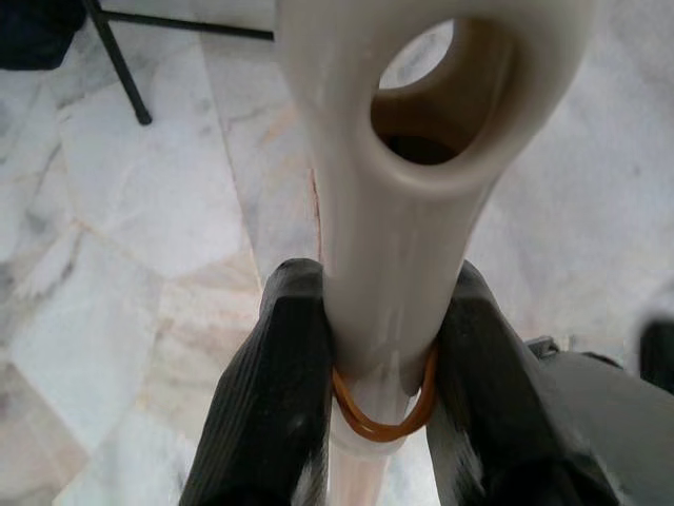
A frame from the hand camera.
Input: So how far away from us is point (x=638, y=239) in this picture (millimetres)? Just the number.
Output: 653
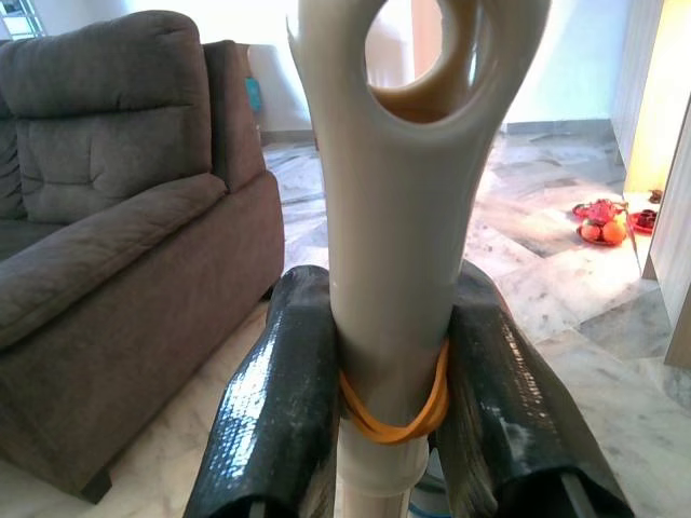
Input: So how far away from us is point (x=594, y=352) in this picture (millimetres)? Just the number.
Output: 1163
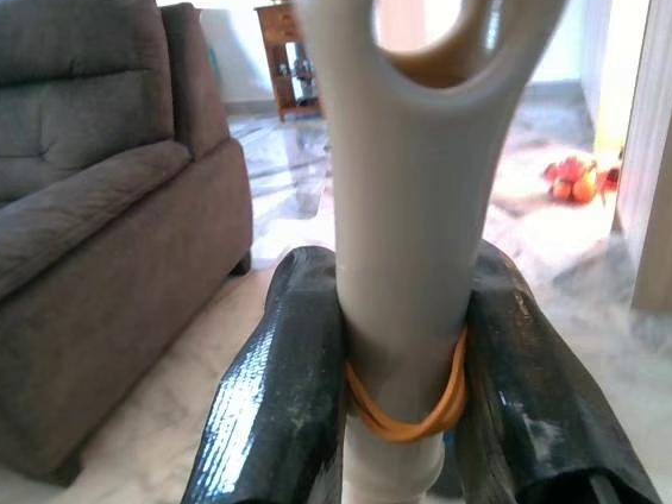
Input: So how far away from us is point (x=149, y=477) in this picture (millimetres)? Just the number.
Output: 1065
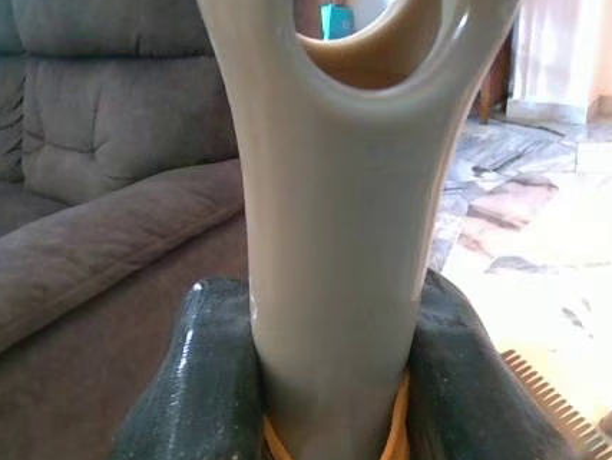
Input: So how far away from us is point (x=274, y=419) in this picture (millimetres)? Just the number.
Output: 72
